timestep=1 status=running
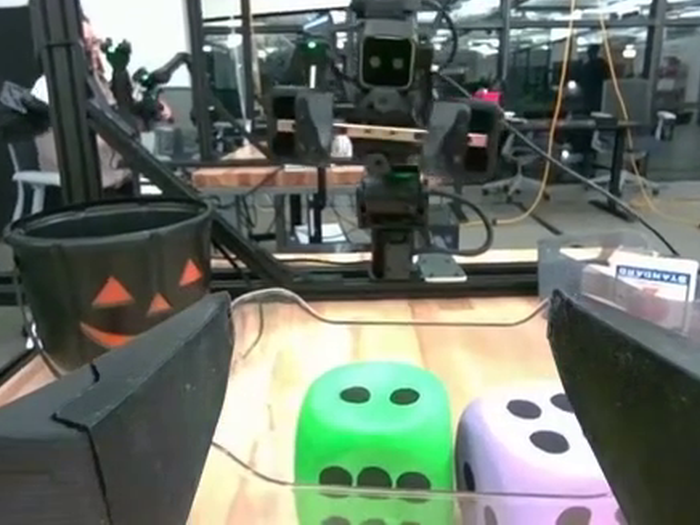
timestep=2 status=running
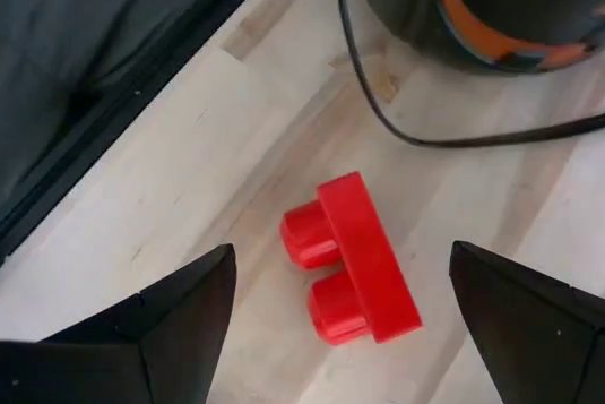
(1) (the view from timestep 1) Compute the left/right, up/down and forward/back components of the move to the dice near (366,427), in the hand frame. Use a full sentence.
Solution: In the tool frame, the dice near (366,427) is offset from the fingertips by 0.4 cm to the left, 12.9 cm down and 11.5 cm forward.
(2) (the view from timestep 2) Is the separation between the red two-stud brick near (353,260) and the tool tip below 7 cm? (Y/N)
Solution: Y.
